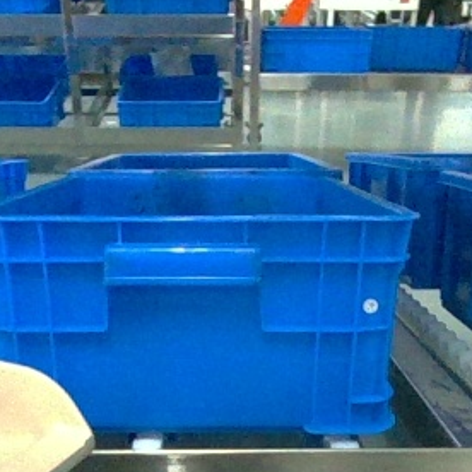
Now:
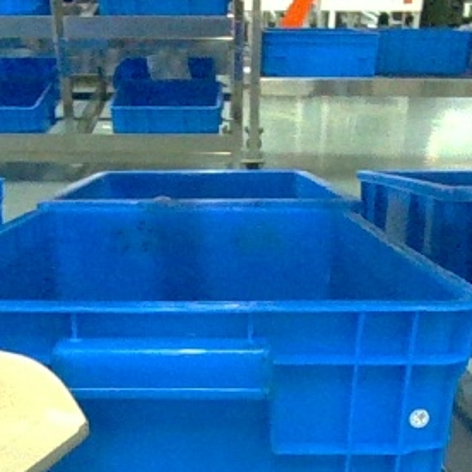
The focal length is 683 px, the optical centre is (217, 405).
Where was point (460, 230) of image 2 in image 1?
[429, 196]
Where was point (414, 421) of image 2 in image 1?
[366, 308]
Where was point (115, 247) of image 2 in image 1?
[132, 210]
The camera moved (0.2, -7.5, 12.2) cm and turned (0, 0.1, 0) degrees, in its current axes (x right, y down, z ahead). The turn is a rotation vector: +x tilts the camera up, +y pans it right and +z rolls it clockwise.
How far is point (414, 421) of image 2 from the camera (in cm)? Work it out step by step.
Match in image 1: (366, 308)
Lens distortion: small
Corrected for the turn = (366, 308) rotated by (0, -0.1, 0) degrees = (365, 308)
Shift in y = 308 - 421 = -113 px
Pixels from centre = 308 - 405 = -97 px
Depth = (focal length · move down - pixels from centre · move ahead) / shift = (683 · (-7.5) - (-97) · 12.2) / (-113) = (-5122.5 - (-1183.4)) / (-113) = -3939.1 / (-113) = 34.9 cm
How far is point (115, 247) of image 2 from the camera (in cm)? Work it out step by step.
Match in image 1: (132, 210)
Lens distortion: small
Corrected for the turn = (132, 210) rotated by (0, -0.1, 0) degrees = (131, 210)
Shift in y = 210 - 247 = -37 px
Pixels from centre = 210 - 405 = -195 px
Depth = (focal length · move down - pixels from centre · move ahead) / shift = (683 · (-7.5) - (-195) · 12.2) / (-37) = (-5122.5 - (-2379)) / (-37) = -2743.5 / (-37) = 74.1 cm
